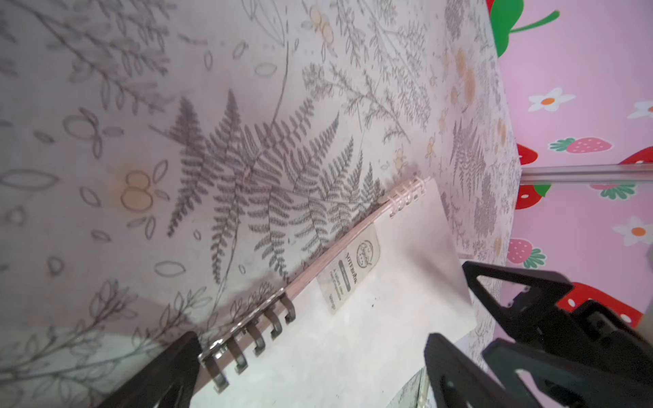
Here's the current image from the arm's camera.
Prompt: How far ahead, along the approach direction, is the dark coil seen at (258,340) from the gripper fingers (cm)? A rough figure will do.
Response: 1 centimeter.

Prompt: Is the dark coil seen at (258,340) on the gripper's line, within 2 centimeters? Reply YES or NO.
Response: NO.

